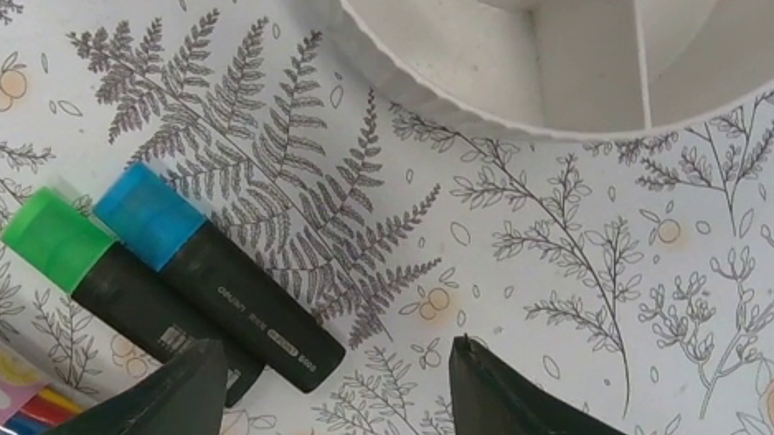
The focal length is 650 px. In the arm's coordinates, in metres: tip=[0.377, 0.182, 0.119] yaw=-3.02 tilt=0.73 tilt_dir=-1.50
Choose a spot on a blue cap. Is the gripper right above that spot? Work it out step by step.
Blue cap: pixel (146, 213)
Going straight down, the gripper lands at: (329, 281)
Offset right in the image ~ -0.065 m
Offset up in the image ~ 0.027 m
Image right, in the arm's axes = (cos(yaw), sin(yaw)) = (cos(-3.02), sin(-3.02)) = (-0.993, -0.121)
Image up, in the arm's axes = (-sin(yaw), cos(yaw)) = (0.121, -0.993)
Move = offset right * image right + offset up * image up = -0.065 * (-0.993, -0.121) + 0.027 * (0.121, -0.993) = (0.068, -0.019) m
Target = tip + move = (0.377, 0.182) + (0.068, -0.019) = (0.445, 0.163) m
Distance to move = sqrt(0.068**2 + (-0.019)**2) = 0.071 m
Lined up (within 0.02 m)? 0.071 >= 0.02, so no
